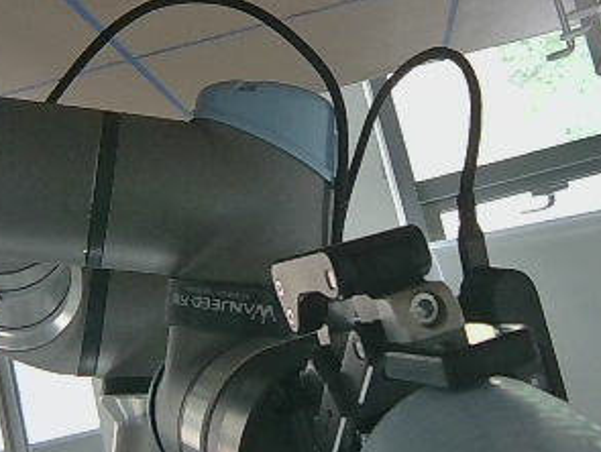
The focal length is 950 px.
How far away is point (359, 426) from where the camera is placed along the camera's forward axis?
24.3 cm

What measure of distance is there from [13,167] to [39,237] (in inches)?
1.28

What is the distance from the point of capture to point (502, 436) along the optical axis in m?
0.166

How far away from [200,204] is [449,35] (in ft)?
3.243

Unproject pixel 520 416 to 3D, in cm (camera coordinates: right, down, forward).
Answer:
(4.0, 3.4, 17.3)

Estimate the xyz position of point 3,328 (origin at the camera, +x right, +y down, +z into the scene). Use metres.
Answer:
(-0.191, 0.066, 0.614)

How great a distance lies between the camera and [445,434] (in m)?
0.181

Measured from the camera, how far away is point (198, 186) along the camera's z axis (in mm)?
415

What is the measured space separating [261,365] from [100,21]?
70.0cm

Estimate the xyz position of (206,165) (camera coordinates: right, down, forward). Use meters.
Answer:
(-0.041, -0.026, 0.415)

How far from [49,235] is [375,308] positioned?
214mm

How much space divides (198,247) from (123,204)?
0.039m

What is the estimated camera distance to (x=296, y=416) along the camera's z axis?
0.998ft

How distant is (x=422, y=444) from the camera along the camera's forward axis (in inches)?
7.17

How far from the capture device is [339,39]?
1.216 meters

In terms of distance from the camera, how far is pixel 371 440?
0.218 meters

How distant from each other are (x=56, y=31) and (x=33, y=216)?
0.595 metres

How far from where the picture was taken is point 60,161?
0.405m
